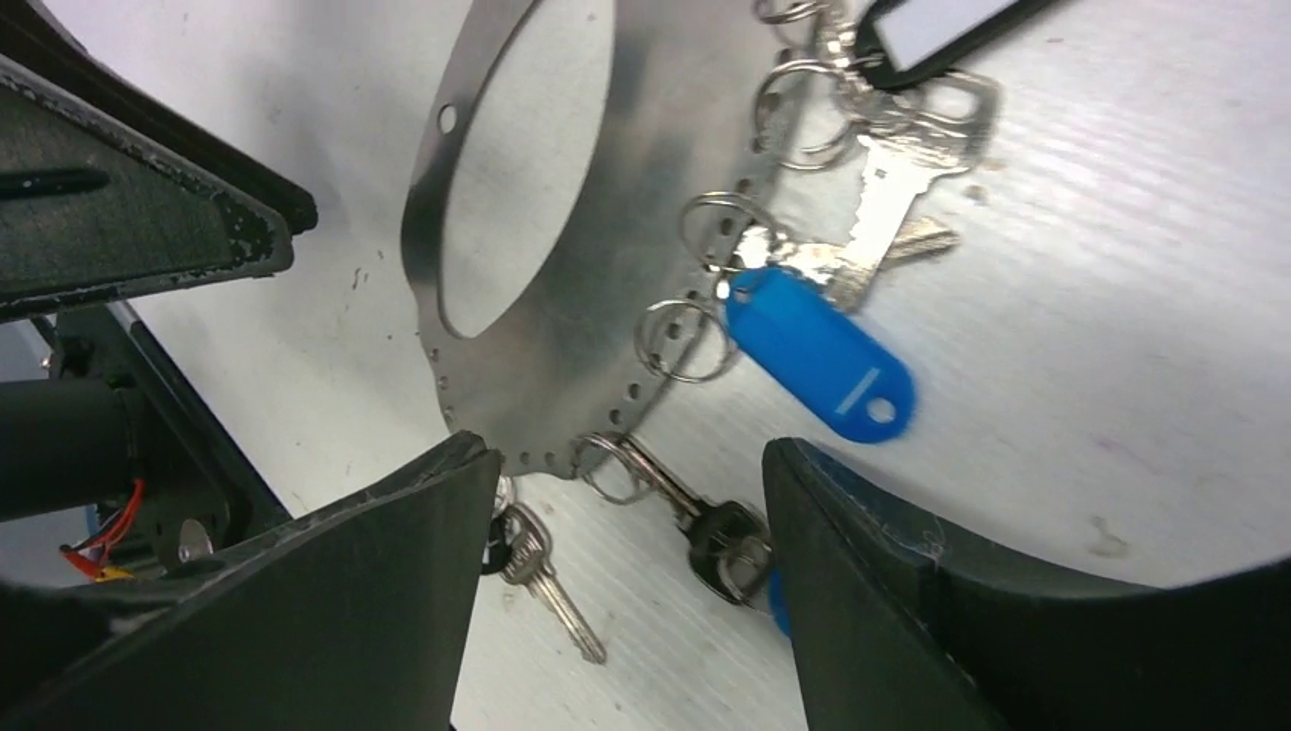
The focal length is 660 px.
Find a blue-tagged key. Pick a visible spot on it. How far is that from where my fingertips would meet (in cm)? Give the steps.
Where the fingertips would meet: pixel (627, 445), depth ~ 14.9 cm
Blue-tagged key: pixel (818, 354), depth ~ 14.4 cm
Ahead = object depth - fingertip depth = 14.4 - 14.9 = -0.5 cm
Right of the fingertips ~ 4.2 cm
Down from the fingertips ~ -2.0 cm
Straight-line distance = sqrt(ahead**2 + right**2 + down**2) = sqrt((-0.5)**2 + 4.2**2 + (-2.0)**2) = 4.7 cm
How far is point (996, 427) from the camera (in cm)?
13.1
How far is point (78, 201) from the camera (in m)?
0.127
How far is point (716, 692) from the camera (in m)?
0.169
